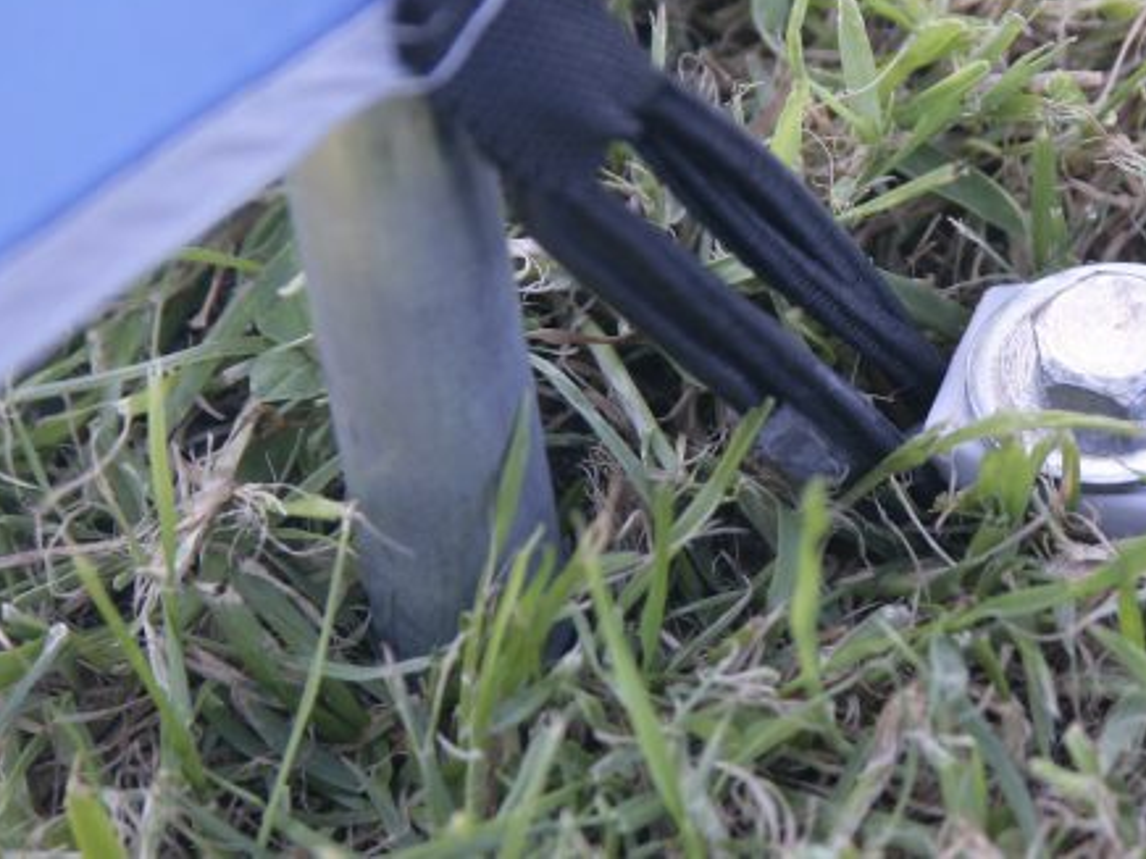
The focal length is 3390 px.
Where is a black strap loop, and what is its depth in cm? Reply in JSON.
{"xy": [692, 145], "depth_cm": 33.4}
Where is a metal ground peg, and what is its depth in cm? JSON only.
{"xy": [1144, 390], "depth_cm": 37.2}
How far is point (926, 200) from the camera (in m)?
0.42
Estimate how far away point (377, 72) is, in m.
0.30
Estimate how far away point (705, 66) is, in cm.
44.4
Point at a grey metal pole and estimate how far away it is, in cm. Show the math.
Position in the image: (416, 358)
Edge pixels: (390, 106), (448, 637)
Span in the image = √((448 − 390)² + (637 − 106)²) = 534 px
Real span ≈ 5.3 cm
Depth = focal length × real span / span in the image = 3390 × 5.3 / 534 = 33.6 cm
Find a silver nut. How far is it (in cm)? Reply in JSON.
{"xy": [1118, 353], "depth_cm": 37.5}
